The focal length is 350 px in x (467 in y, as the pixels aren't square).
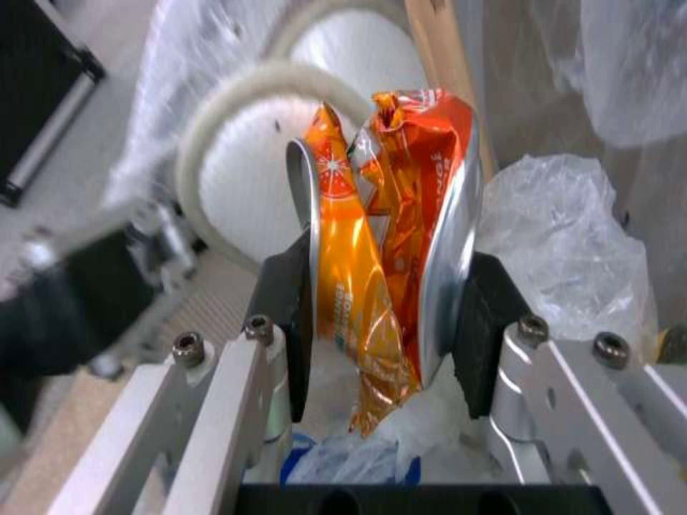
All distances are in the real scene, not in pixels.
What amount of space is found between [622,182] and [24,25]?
157.3cm

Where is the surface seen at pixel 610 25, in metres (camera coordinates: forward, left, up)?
(0.529, -0.408, 0.269)

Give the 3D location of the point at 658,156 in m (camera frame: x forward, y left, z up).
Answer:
(0.426, -0.388, 0.094)

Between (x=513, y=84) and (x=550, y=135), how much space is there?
0.345 ft

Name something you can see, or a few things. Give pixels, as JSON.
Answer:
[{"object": "wooden stick", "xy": [439, 50]}, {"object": "crushed orange can", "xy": [391, 244]}, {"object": "white slipper", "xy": [282, 178]}]

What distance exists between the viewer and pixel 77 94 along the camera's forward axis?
120.6 centimetres

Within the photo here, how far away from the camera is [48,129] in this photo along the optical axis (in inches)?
45.28

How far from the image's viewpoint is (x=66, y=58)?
117.3 cm

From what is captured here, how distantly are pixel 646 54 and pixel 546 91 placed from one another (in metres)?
0.126

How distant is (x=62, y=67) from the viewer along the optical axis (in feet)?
3.832

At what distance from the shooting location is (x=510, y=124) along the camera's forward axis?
0.528m

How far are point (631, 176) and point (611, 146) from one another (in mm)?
43

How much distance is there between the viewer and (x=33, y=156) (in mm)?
1125

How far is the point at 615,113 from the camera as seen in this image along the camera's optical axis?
18.52 inches

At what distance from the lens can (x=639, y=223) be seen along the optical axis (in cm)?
40.2
